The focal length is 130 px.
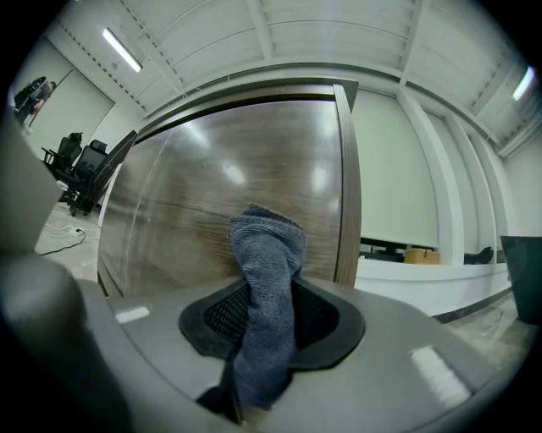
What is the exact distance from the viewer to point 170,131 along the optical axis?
242 mm

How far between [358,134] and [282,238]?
47.72 inches

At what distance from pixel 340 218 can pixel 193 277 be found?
0.17 meters

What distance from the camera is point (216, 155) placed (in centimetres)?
16.4

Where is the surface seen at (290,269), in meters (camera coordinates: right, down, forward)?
(0.012, 0.045, 0.099)

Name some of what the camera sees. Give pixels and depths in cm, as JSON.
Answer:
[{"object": "cloth", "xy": [266, 253], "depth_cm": 9.6}, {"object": "door", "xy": [212, 186], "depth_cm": 15.0}]

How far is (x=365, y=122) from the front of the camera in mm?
863

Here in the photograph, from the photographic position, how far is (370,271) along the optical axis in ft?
1.89

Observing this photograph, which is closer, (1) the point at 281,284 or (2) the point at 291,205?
(1) the point at 281,284

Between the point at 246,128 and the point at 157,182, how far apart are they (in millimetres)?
195

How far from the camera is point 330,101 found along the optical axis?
0.15 m

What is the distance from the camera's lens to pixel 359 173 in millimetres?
113

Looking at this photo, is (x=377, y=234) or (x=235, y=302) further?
(x=377, y=234)

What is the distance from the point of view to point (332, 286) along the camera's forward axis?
7.9cm

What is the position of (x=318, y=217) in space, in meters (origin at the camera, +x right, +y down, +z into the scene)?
(0.040, 0.003, 0.113)

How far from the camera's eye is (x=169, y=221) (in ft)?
0.50

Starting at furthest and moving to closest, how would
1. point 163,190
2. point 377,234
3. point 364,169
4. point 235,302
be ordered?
point 364,169 > point 377,234 > point 163,190 > point 235,302

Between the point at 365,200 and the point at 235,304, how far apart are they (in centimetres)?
87.9
